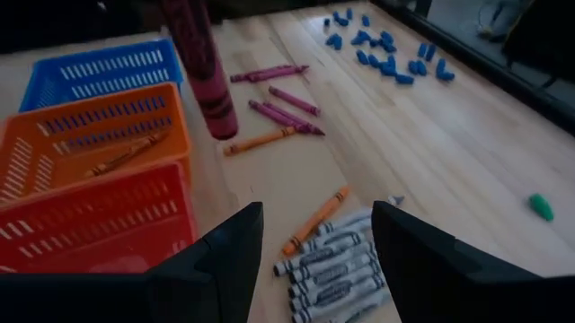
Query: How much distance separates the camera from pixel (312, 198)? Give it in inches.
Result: 10.8 inches.
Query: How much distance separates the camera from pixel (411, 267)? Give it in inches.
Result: 3.1 inches.
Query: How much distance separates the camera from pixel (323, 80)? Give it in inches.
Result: 16.3 inches.
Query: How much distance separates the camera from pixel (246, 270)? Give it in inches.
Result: 3.1 inches.
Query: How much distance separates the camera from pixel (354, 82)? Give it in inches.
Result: 16.0 inches.
